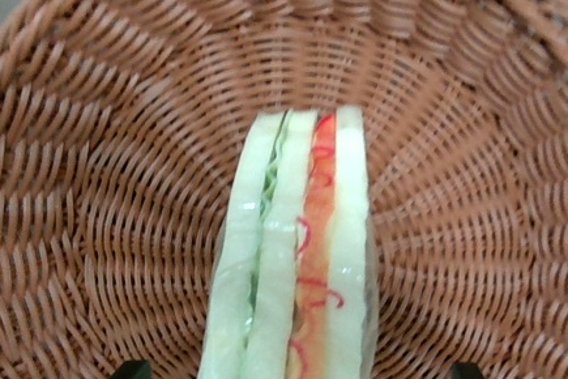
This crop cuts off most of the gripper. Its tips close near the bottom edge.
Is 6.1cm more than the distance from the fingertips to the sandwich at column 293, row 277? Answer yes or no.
yes

